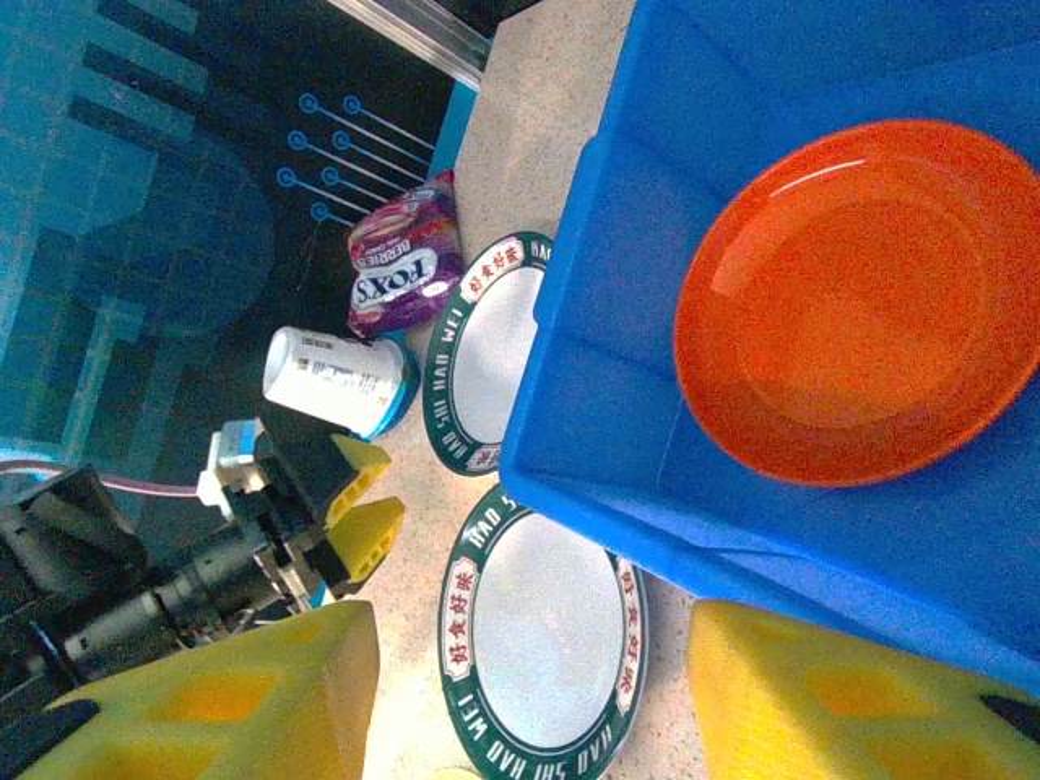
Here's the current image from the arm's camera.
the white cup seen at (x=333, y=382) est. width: 7.5 centimetres
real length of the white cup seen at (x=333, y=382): 12.4 centimetres
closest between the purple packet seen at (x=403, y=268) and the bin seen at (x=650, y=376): The bin
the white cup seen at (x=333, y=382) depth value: 52.7 centimetres
